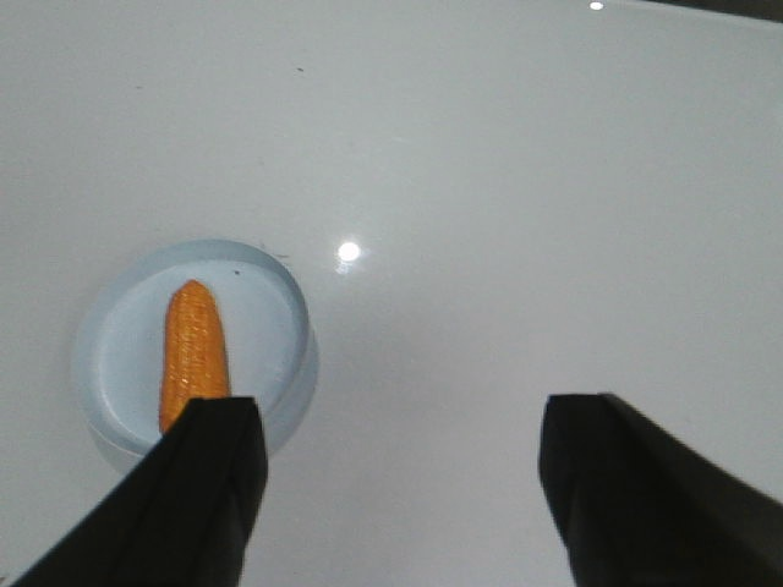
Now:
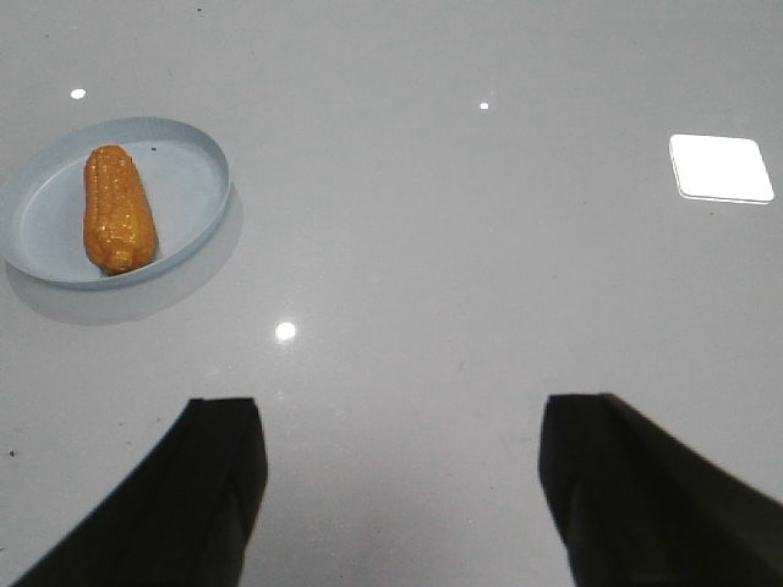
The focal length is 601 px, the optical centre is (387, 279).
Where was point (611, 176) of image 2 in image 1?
[723, 384]
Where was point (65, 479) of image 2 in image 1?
out of view
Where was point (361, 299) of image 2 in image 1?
[431, 511]
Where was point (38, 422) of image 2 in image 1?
out of view
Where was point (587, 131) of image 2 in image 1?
[706, 313]
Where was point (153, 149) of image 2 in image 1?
[236, 273]
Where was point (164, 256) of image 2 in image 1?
hidden
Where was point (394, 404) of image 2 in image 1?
out of view
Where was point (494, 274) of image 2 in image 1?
hidden
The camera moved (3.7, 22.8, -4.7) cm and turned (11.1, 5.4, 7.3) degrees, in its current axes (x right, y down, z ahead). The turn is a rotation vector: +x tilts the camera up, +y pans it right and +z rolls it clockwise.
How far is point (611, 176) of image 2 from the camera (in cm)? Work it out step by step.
In image 1: (723, 384)
Lens distortion: small
With the camera's turn undone = (723, 384) rotated by (-11.1, -5.4, -7.3) degrees = (683, 460)
Shift in y = 460 − 176 = 284 px
Pixels from centre = 460 − 279 = 181 px
Depth = (focal length × move down − pixels from centre × move ahead) / shift = (601 × 22.8 − 181 × (-4.7)) / 284 = (13702.8 − (-850.7)) / 284 = 14553.5 / 284 = 51.2 cm
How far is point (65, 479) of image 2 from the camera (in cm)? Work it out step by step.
In image 1: out of view, so can't triangulate
Depth ≈ 36.5 cm
